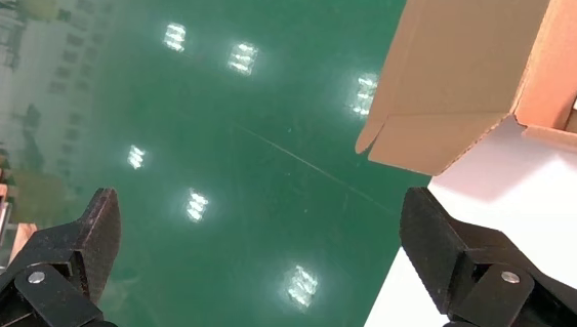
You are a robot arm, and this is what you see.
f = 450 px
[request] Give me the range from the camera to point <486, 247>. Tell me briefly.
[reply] In camera coordinates, point <486, 247> has a depth of 12.4 centimeters.
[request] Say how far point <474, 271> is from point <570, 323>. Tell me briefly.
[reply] The actual distance between point <474, 271> and point <570, 323> is close to 2.2 centimeters.
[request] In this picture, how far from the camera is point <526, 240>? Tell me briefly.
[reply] Relative to the camera, point <526, 240> sits at a depth of 28.9 centimeters.
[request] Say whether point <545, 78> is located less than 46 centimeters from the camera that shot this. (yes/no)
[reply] yes
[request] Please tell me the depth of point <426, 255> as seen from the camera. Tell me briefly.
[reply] In camera coordinates, point <426, 255> has a depth of 14.2 centimeters.
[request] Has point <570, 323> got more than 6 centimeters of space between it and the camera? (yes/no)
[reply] yes
